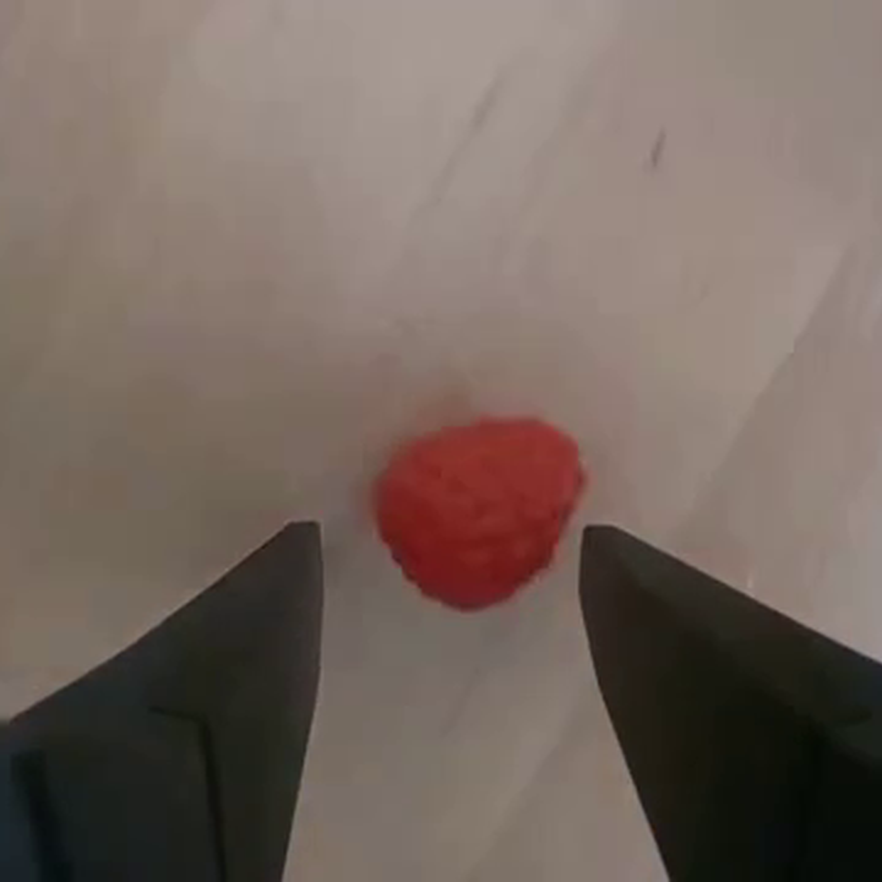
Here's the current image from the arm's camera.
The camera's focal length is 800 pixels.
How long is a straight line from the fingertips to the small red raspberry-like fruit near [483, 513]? roughly 0.013 metres
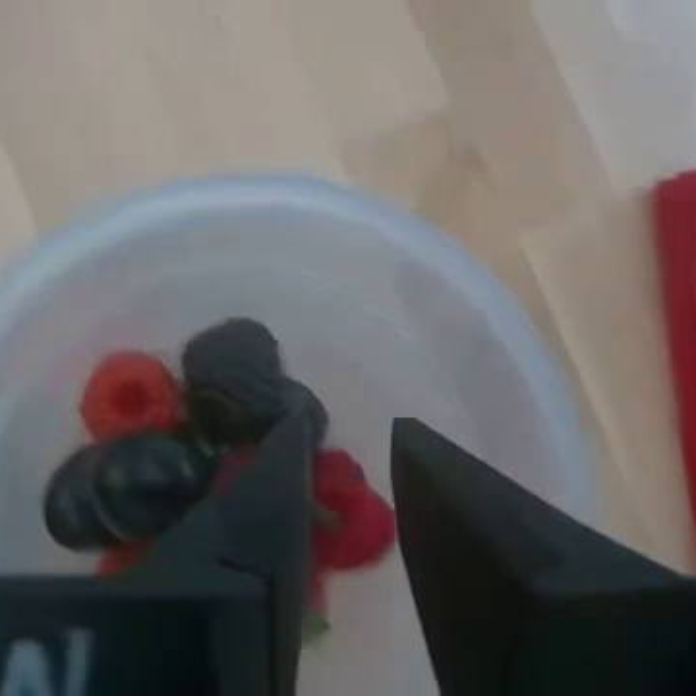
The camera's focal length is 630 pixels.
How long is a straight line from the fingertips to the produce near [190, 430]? roughly 0.056 metres
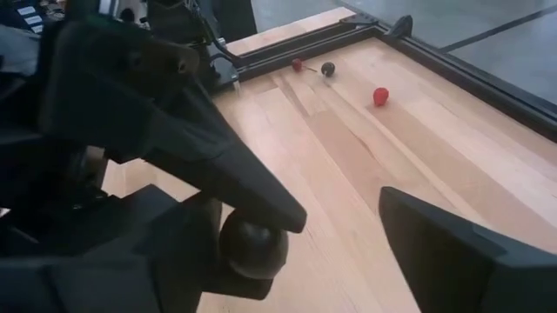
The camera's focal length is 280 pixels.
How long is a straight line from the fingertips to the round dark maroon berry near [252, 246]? roughly 0.026 metres
